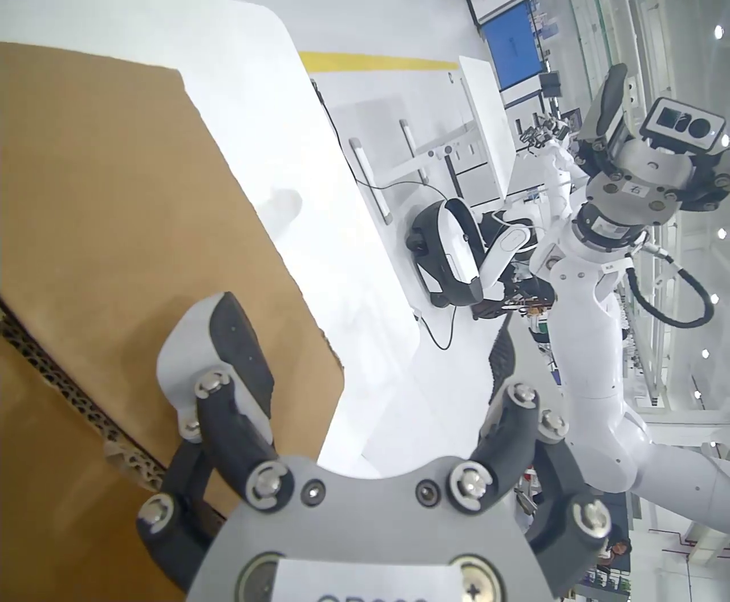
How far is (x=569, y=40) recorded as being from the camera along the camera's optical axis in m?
3.807

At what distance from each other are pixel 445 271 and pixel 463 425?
52.02 inches

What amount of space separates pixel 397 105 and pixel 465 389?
2330mm

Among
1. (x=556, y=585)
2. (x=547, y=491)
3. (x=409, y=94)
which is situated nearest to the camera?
(x=556, y=585)

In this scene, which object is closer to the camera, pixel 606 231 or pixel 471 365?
pixel 606 231

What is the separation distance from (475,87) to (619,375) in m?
1.334

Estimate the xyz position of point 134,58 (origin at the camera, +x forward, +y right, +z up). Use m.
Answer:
(0.215, -0.209, 0.212)

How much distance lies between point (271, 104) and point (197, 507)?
40.7 centimetres

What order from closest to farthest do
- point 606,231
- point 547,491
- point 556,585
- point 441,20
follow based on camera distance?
1. point 556,585
2. point 547,491
3. point 606,231
4. point 441,20

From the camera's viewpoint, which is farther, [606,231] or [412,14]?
[412,14]

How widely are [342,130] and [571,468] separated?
1.741 m

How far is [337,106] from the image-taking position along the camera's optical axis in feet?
4.832

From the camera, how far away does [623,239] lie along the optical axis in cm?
25.3

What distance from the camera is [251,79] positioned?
1.018ft

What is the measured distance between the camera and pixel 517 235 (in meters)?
1.631

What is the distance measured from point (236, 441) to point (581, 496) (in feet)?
0.281

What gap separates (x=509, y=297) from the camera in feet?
8.436

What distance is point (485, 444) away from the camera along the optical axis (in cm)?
7.2

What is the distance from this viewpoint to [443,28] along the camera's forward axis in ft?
10.285

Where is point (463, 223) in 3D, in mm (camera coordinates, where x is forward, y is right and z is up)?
(1833, 618, 523)

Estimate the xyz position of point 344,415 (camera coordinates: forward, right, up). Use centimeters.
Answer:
(37.4, -3.9, -15.9)

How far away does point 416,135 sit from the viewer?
219.2 centimetres

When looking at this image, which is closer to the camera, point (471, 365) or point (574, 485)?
point (574, 485)
